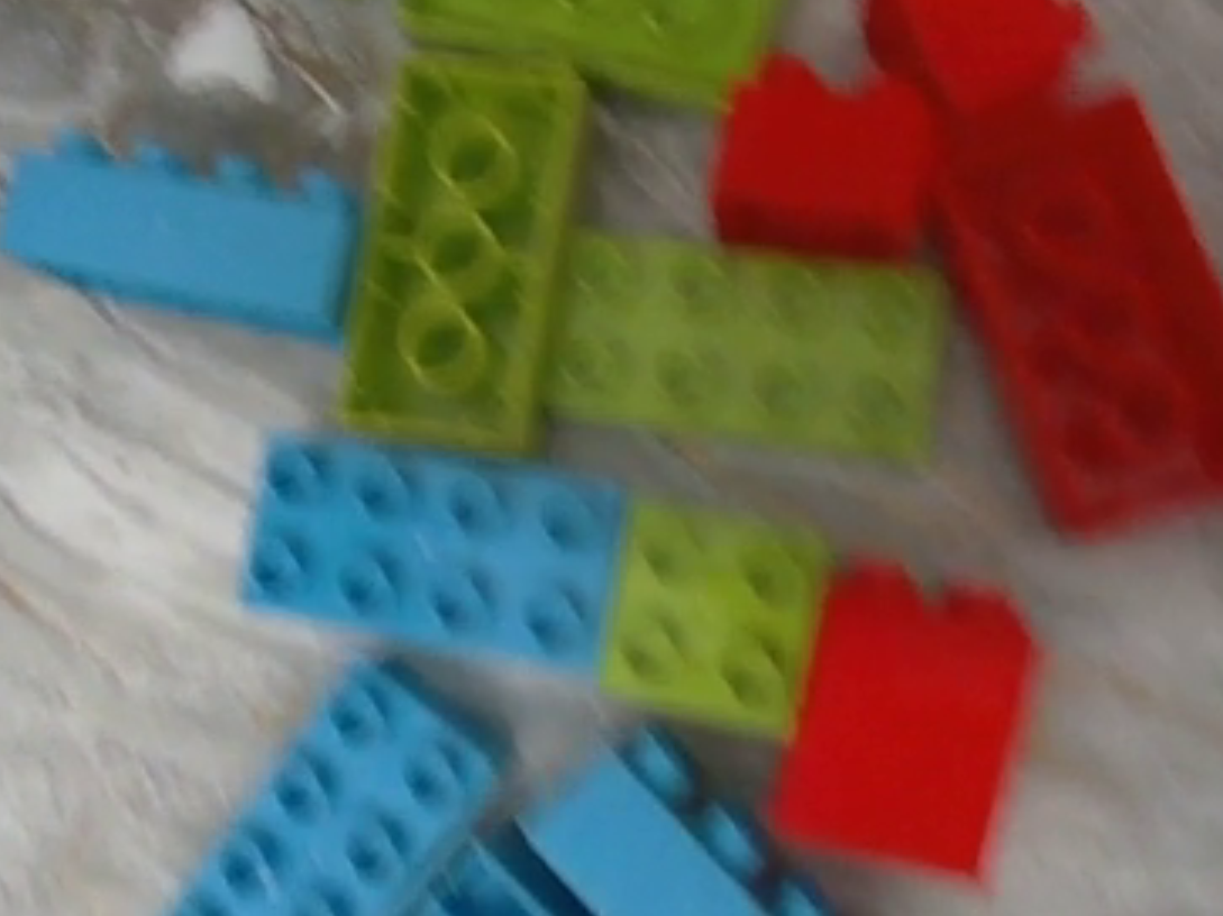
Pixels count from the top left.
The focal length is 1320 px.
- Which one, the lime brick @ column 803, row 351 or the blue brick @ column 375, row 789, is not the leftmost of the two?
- the lime brick
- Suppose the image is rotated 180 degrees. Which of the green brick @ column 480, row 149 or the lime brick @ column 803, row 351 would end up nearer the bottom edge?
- the green brick
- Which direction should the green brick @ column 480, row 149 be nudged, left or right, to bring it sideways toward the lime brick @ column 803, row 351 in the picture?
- right
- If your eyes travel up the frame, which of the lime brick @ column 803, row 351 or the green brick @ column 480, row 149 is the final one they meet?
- the green brick
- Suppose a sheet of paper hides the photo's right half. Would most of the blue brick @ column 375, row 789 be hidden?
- no
